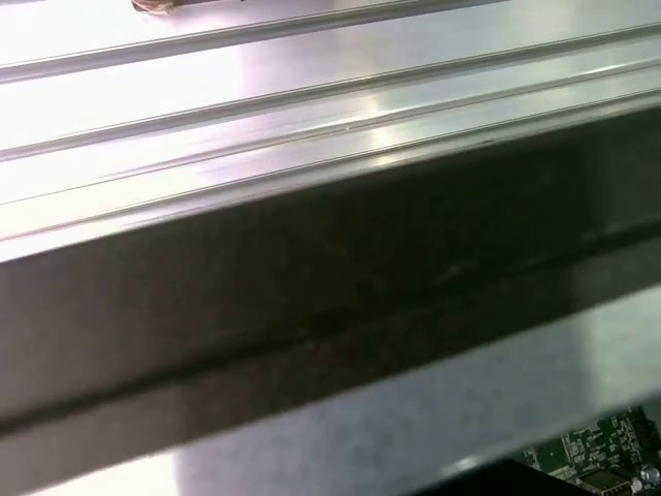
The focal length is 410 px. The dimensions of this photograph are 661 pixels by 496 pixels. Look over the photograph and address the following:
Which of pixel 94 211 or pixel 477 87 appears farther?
pixel 477 87

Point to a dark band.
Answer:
(310, 280)

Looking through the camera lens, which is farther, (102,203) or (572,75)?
(572,75)

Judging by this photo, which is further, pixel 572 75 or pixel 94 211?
pixel 572 75

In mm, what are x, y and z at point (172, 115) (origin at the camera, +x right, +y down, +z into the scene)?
(-75, -66, 197)

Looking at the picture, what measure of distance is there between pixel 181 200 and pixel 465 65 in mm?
165

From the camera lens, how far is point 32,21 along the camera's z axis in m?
0.19

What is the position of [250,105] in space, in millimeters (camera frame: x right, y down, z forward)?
(-39, -72, 203)

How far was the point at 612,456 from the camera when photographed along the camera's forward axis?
0.592 feet

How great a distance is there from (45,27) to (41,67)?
0.066ft

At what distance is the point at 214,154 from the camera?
200 mm

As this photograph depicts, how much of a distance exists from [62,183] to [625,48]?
12.21 inches

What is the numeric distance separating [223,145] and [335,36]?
0.08m

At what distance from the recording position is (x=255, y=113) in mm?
203

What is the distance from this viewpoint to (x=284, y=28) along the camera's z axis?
210 mm

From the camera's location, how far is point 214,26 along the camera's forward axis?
0.670ft

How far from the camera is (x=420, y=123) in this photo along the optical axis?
0.710 feet

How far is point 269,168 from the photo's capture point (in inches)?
8.06
